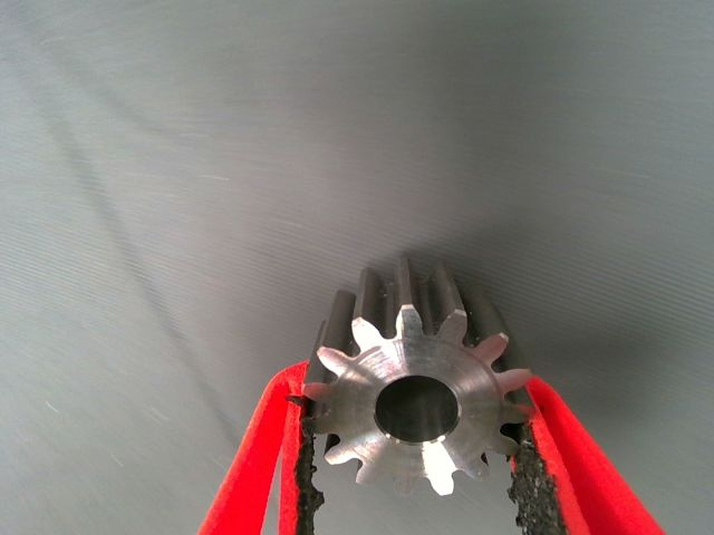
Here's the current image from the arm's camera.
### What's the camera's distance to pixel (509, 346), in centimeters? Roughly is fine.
8

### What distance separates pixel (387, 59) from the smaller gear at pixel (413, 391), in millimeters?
65

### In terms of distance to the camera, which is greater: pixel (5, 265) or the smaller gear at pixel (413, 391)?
pixel (5, 265)

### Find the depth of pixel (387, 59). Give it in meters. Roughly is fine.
0.09

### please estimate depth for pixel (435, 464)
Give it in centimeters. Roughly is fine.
8

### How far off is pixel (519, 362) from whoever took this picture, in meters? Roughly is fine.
0.08

